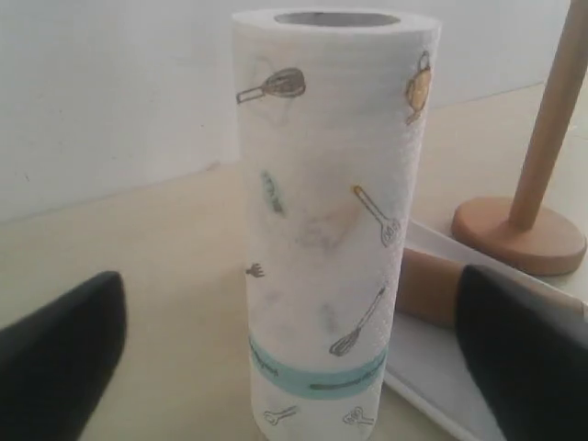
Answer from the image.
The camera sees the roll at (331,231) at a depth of 185 mm.
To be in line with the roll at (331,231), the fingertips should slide 14 mm right.
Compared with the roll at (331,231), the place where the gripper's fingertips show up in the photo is lower.
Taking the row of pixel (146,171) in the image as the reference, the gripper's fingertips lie below it.
